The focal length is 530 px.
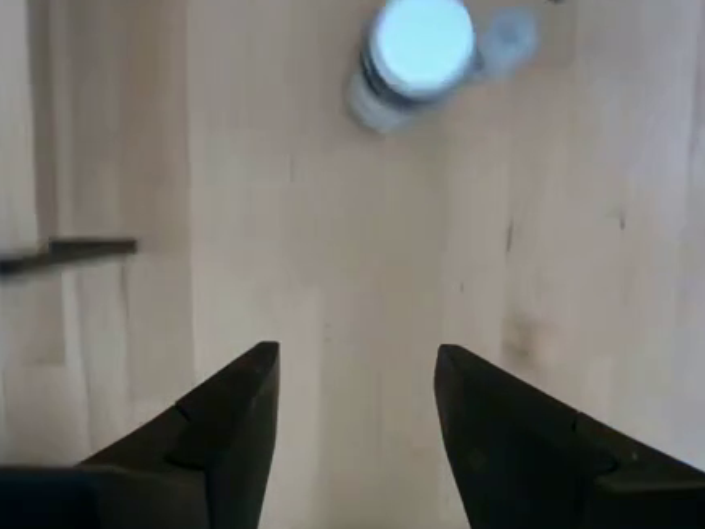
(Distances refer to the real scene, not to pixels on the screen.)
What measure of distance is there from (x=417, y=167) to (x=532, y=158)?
8.7 centimetres

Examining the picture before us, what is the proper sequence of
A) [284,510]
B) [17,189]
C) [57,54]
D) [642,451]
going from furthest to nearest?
[284,510], [57,54], [17,189], [642,451]

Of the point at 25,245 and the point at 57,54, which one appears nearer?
the point at 25,245

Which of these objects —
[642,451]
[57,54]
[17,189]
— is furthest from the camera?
[57,54]

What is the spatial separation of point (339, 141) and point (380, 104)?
0.075m

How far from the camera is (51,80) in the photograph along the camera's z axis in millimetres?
353

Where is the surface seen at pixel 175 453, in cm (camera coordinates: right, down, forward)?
(-2.1, 2.2, 6.0)

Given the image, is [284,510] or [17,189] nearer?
[17,189]

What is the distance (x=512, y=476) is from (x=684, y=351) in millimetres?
432

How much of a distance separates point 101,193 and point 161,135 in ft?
0.198

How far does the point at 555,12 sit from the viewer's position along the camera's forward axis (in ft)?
1.294

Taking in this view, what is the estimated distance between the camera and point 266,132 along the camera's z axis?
0.376 meters

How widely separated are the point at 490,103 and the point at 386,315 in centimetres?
17.4

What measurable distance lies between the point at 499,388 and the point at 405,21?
0.768 ft

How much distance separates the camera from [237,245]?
38.1 centimetres

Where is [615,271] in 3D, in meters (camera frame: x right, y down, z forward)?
(0.201, 0.006, 0.420)

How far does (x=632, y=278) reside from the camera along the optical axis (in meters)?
0.422

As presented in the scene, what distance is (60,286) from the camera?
365mm

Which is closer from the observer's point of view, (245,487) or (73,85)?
(245,487)

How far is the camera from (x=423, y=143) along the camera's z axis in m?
0.392

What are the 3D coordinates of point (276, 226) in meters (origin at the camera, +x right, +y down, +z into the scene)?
(-0.057, -0.028, 0.383)

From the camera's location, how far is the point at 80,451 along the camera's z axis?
0.370 meters

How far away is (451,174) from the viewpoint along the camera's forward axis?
0.397 meters
